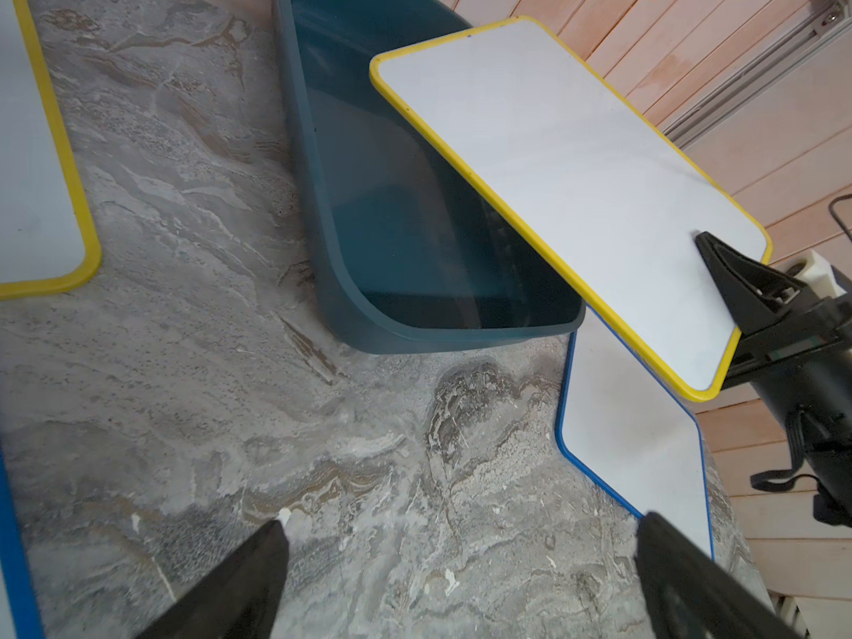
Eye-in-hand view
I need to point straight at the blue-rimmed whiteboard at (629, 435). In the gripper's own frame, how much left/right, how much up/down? right: 19.9 centimetres; down: 21.3 centimetres
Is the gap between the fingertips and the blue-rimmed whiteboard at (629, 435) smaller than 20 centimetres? nope
